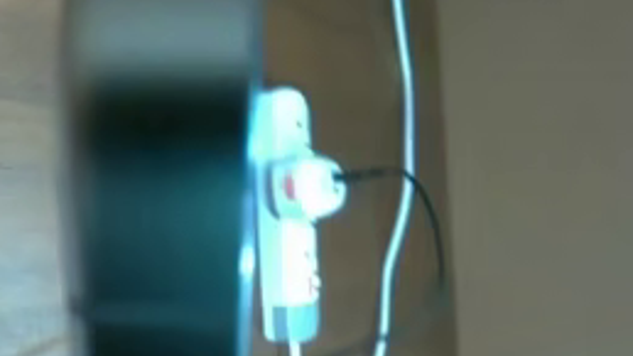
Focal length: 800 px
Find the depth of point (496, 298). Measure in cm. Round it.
99 cm
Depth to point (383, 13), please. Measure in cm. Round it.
90 cm
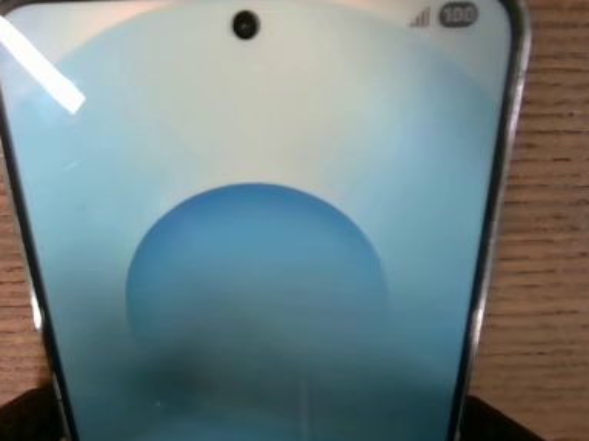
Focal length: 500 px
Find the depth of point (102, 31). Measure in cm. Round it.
6 cm
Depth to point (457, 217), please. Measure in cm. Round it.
7 cm
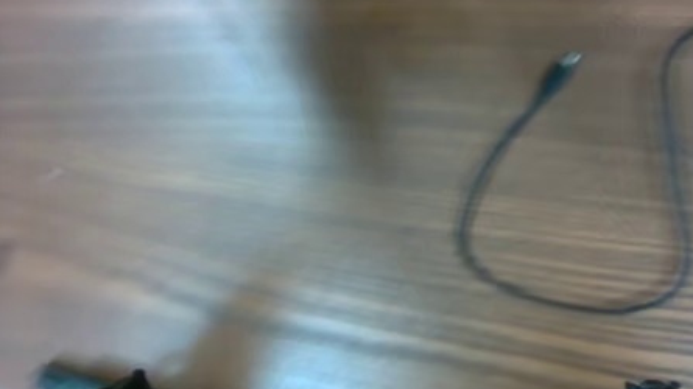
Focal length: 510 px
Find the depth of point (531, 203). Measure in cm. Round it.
36 cm
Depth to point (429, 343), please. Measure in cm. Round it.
40 cm
